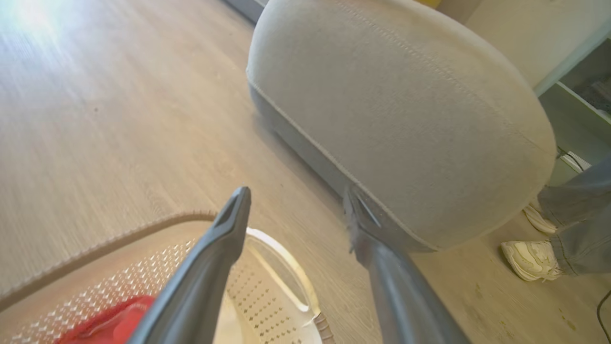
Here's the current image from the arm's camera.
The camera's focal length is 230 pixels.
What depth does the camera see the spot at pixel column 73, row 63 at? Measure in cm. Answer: roughly 50.7 cm
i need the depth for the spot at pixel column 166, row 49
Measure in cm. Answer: roughly 67.5 cm
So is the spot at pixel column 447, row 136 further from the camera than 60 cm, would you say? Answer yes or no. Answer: no
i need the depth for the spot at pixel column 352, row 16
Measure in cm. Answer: roughly 35.8 cm
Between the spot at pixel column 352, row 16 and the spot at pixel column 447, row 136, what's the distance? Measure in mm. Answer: roughly 231 mm
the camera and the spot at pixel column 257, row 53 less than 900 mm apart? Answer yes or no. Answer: yes
